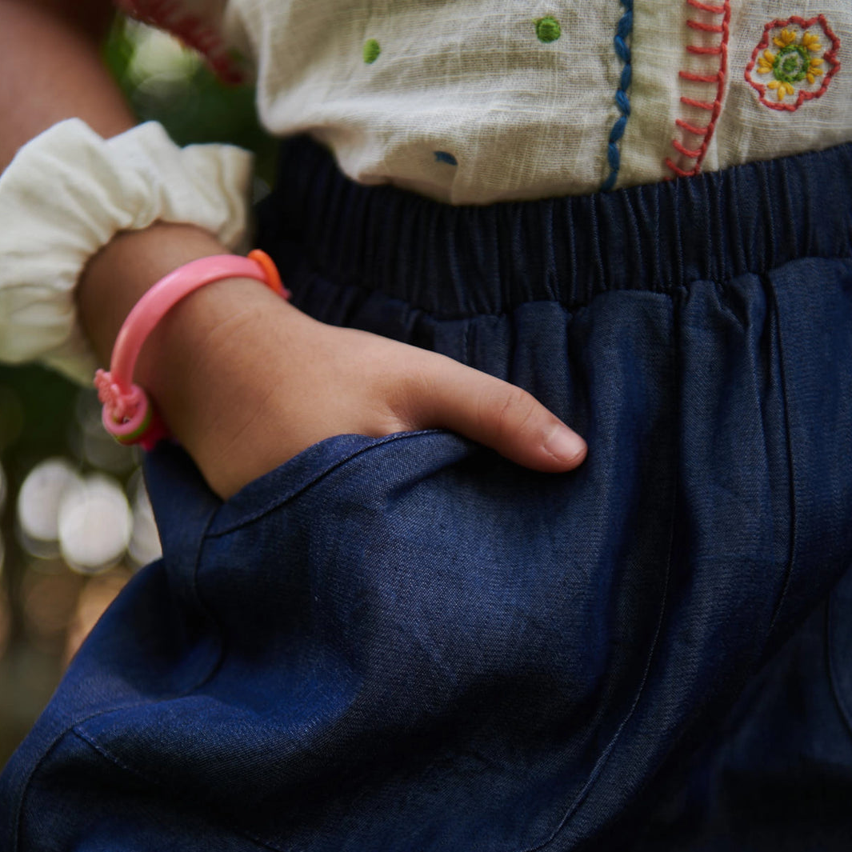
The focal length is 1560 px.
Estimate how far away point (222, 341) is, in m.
0.403
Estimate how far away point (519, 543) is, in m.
0.382
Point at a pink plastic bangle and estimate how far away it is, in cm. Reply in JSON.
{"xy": [142, 323], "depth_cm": 40.9}
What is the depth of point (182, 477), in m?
0.426
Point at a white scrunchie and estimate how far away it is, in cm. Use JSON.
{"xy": [83, 221], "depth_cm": 42.2}
